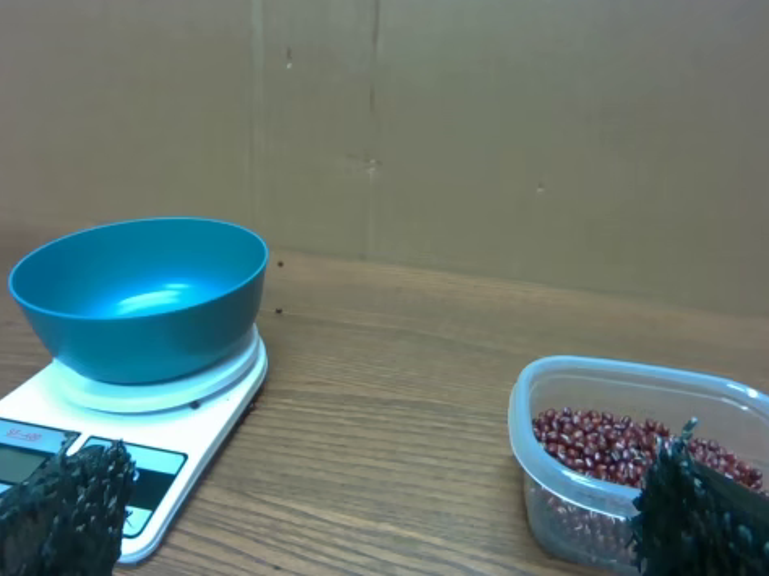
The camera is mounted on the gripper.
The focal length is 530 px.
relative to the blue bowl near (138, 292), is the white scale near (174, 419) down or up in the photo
down
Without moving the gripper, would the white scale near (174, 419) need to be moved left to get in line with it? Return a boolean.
False
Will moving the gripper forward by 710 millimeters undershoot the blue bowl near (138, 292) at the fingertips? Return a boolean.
False
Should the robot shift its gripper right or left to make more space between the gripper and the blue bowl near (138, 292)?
right
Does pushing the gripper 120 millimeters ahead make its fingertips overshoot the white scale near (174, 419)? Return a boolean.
False
